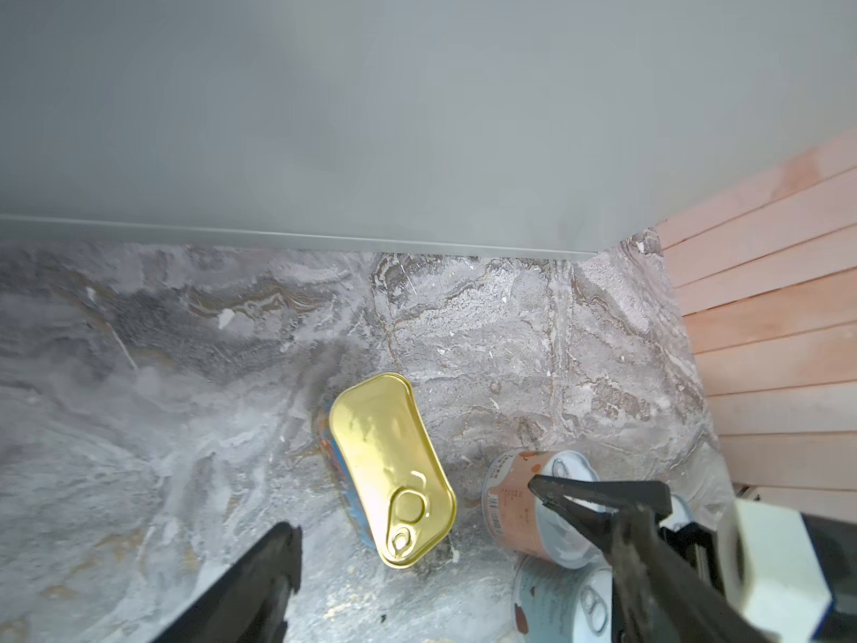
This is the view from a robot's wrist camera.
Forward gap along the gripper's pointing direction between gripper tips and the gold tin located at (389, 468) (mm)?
95mm
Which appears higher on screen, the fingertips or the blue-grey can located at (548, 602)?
the fingertips
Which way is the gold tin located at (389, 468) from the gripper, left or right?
left
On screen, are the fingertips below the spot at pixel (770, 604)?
no
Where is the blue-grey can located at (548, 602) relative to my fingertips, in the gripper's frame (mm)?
72mm right, 199mm down, 93mm forward
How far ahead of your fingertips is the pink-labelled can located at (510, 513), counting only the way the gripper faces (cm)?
12.3cm
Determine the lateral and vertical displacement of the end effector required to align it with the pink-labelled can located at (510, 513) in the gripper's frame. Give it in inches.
1.7in right, 5.8in down
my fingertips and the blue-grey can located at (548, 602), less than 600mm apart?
yes
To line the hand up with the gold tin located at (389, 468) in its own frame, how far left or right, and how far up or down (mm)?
36mm left, 74mm down
